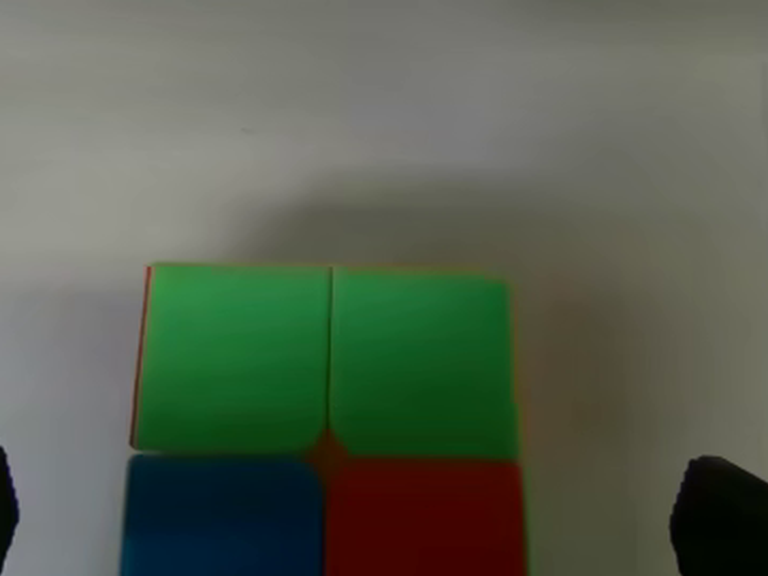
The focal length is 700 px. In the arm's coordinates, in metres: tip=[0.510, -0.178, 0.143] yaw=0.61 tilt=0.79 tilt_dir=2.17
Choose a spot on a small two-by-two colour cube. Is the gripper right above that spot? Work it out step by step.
Small two-by-two colour cube: pixel (327, 496)
Where the gripper would land: (346, 462)
Offset right in the picture: about -0.002 m
Offset up in the picture: about -0.005 m
Picture right, in the arm's axes = (cos(yaw), sin(yaw)) = (cos(0.61), sin(0.61)) = (0.820, 0.573)
Picture up, in the arm's axes = (-sin(yaw), cos(yaw)) = (-0.573, 0.820)
Move = offset right * picture right + offset up * picture up = -0.002 * (0.820, 0.573) + (-0.005) * (-0.573, 0.820) = (0.001, -0.005) m
New position = tip + move = (0.510, -0.178) + (0.001, -0.005) = (0.511, -0.183) m
Length of the move = sqrt(0.001^2 + (-0.005)^2) = 0.005 m
Lined up (within 0.02 m)? 0.005 < 0.02, so yes
